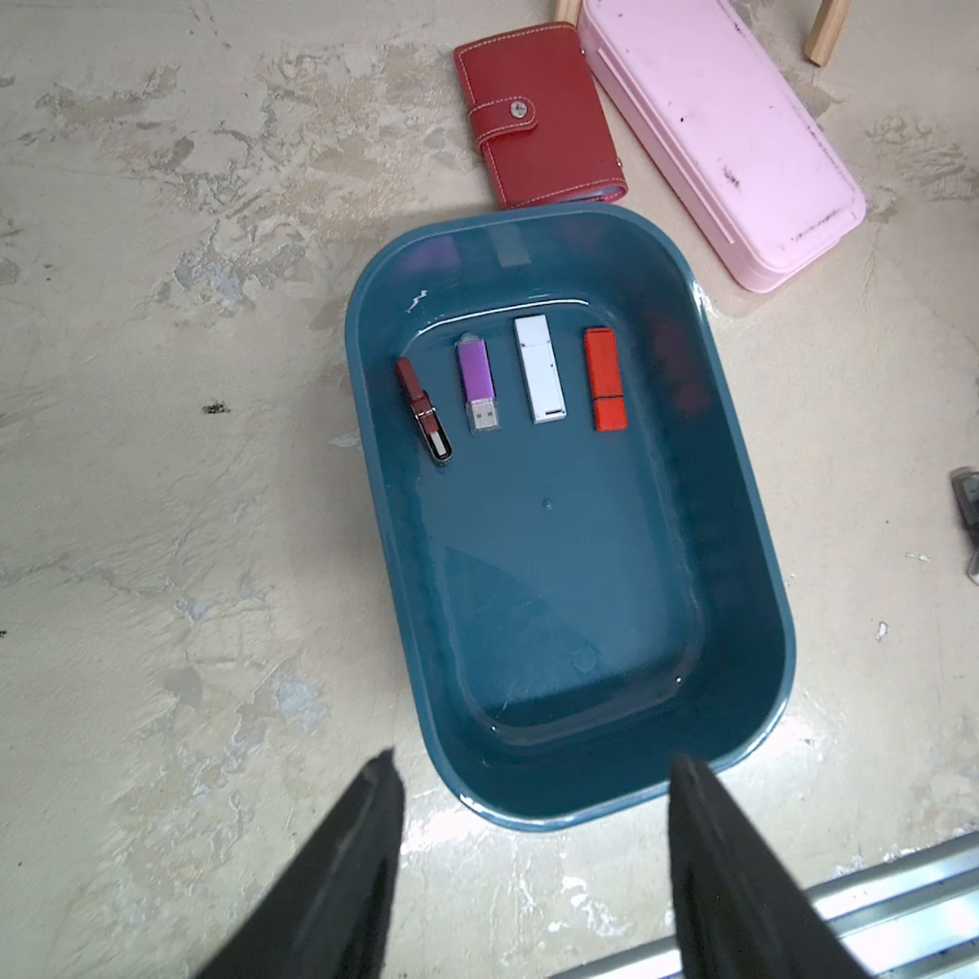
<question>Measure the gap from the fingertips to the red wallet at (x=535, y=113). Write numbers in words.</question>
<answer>Thirteen inches</answer>
